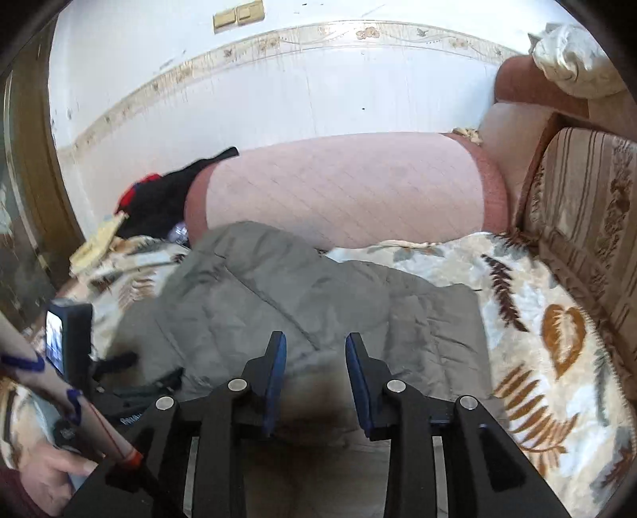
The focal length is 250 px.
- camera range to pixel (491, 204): 44 centimeters
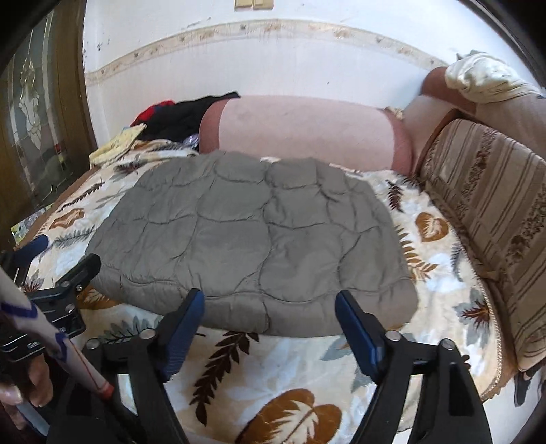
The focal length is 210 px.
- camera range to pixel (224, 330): 25 centimeters
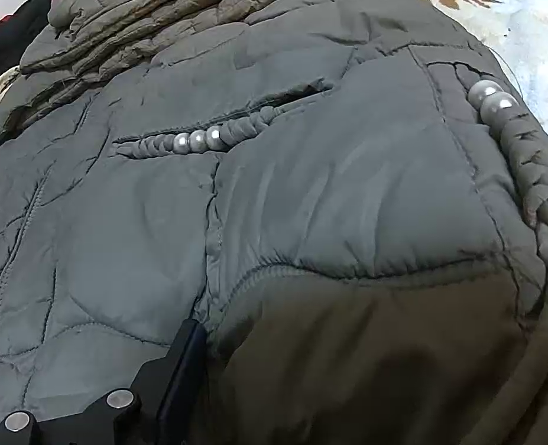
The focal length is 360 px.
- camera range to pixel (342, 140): 12 centimeters
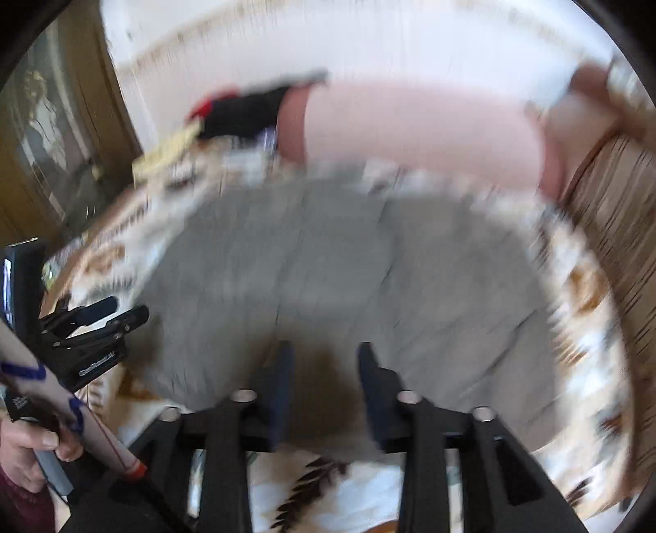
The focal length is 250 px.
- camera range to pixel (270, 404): 7 centimeters
